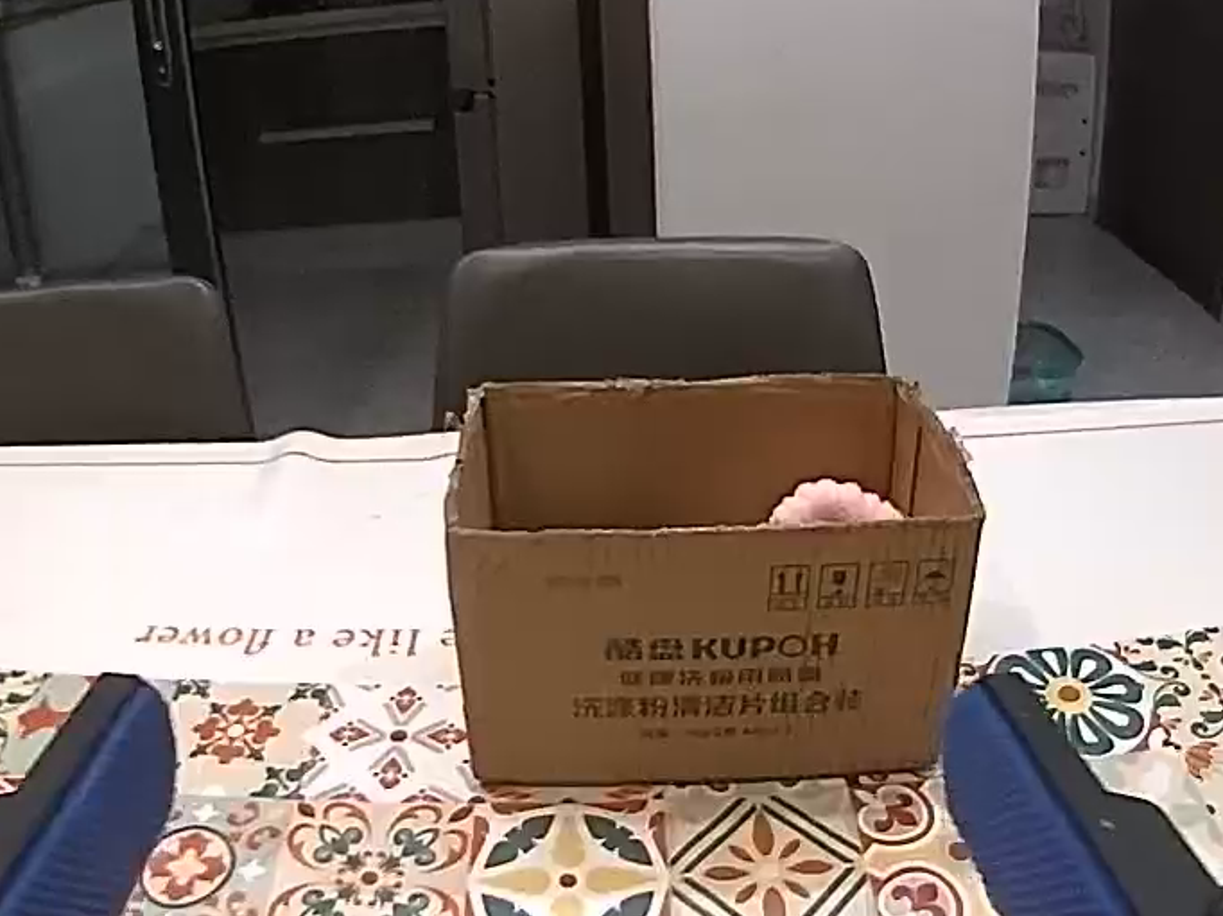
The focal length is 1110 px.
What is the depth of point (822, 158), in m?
1.558
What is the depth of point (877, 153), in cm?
154.9
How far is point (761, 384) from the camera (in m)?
0.565
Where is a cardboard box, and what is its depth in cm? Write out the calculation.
Location: (635, 622)
Edge pixels: (450, 586), (972, 573)
Span in the image = sqrt((972 - 450)**2 + (586 - 573)**2) = 522 px
Physical span ~ 22.1 cm
Depth = focal length * physical span / span in the image = 1110 * 22.1 / 522 = 47.0 cm
